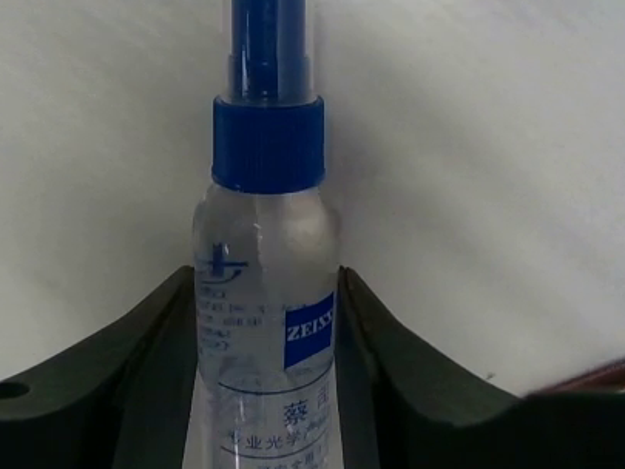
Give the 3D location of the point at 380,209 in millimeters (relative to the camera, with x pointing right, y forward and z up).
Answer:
(17, 149, 6)

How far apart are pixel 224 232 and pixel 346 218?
0.04 meters

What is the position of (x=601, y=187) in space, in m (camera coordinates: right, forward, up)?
(0.070, 0.148, 0.012)

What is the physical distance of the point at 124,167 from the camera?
5.68 inches

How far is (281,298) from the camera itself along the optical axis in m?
0.12

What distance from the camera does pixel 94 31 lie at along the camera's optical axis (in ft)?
0.43

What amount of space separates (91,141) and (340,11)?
65 mm

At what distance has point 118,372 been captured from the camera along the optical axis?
83 mm

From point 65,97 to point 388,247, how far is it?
0.09 meters

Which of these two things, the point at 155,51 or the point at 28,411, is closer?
the point at 28,411

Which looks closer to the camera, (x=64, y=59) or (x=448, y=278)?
(x=64, y=59)

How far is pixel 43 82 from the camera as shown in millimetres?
136

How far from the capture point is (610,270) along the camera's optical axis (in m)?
0.16

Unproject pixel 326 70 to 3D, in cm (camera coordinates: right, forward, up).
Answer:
(0.3, 13.6, 3.7)

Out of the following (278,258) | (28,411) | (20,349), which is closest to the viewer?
(28,411)

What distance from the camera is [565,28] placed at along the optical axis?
0.436ft

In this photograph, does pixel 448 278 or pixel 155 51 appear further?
pixel 448 278

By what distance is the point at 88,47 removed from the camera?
13.3 centimetres

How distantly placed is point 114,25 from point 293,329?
0.08 m

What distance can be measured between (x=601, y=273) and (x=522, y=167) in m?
0.04

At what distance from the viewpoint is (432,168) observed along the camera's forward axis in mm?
145

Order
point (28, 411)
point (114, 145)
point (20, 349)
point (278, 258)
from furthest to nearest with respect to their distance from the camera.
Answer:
point (20, 349)
point (114, 145)
point (278, 258)
point (28, 411)

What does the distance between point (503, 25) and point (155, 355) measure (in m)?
0.10
